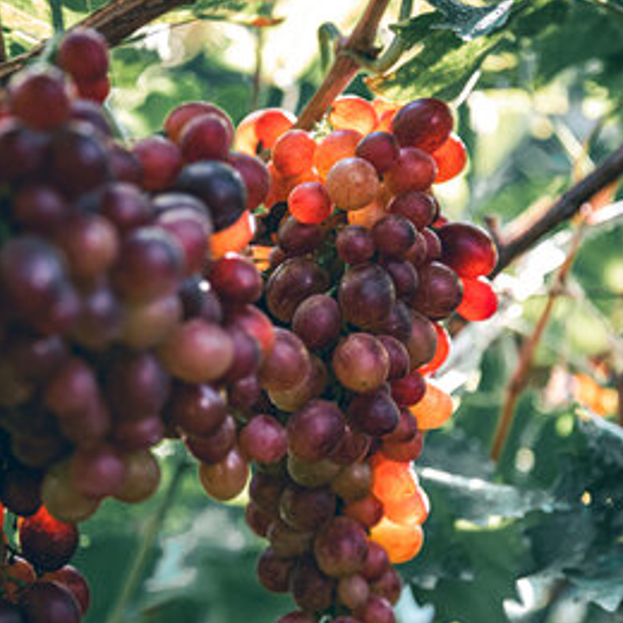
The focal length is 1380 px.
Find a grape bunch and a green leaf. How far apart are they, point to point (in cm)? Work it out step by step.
Grape bunch: at (15, 353), depth ~ 46.6 cm
Green leaf: at (600, 513), depth ~ 75.5 cm
Difference across the image ~ 27.8 cm
Depth difference = 75.5 - 46.6 = 28.9 cm
Distance = sqrt(difference across the image**2 + depth difference**2) = sqrt(27.8**2 + 28.9**2) = 40.1 cm
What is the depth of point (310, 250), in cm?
59.5
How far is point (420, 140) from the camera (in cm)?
59.6
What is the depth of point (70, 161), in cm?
47.2
